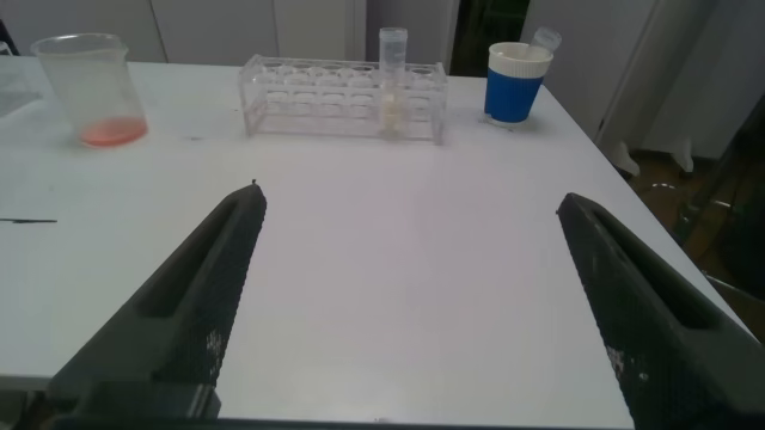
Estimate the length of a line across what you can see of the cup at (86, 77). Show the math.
Actual size ≈ 12.0 cm
Endpoints: (75, 34), (104, 146)
Apparent size = sqrt((104 - 75)^2 + (146 - 34)^2) = 116 px
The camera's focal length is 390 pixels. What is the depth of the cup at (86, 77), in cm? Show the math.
Distance from the camera = focal length * actual size / apparent size = 390 * 12.0 / 116 = 40.3 cm
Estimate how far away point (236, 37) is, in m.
1.310
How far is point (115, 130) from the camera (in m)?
0.434
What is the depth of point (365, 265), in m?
0.309
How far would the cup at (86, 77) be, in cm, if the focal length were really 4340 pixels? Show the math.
Distance from the camera = focal length * actual size / apparent size = 4340 * 12.0 / 116 = 449.0 cm
